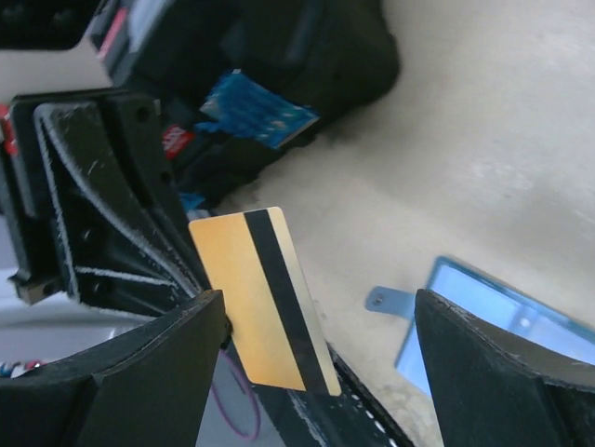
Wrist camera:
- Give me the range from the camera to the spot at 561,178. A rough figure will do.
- 0.26 m
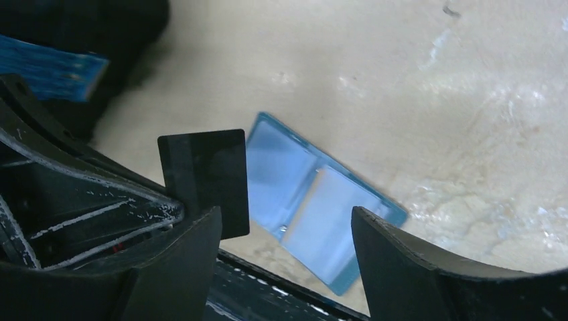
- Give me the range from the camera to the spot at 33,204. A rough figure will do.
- 0.15 m
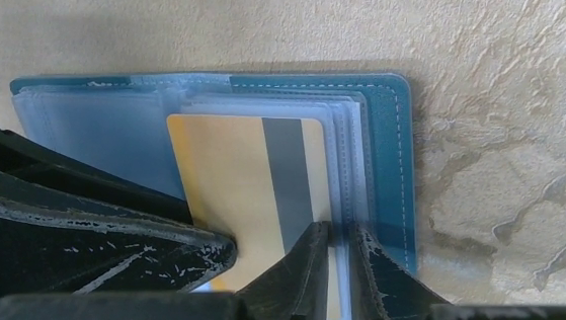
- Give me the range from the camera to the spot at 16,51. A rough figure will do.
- 0.19 m
